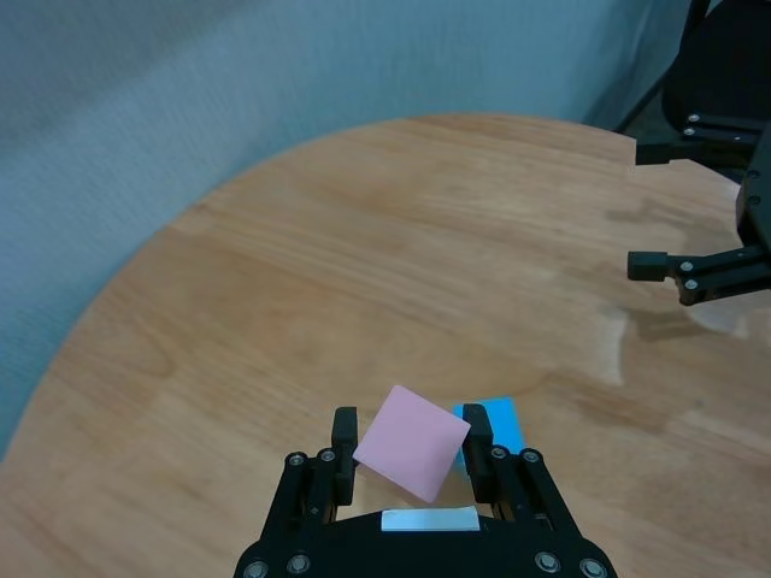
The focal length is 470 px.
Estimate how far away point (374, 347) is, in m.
0.33
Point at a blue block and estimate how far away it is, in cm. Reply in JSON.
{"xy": [501, 410], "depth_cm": 23.4}
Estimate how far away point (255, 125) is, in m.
0.45
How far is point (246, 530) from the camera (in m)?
0.28
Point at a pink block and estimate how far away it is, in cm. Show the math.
Location: (411, 444)
Endpoints: (374, 421), (451, 464)
Apparent size = sqrt((451 - 374)**2 + (464 - 421)**2) = 88 px
Actual size ~ 2.9 cm
Distance = focal length * actual size / apparent size = 470 * 2.9 / 88 = 15.5 cm
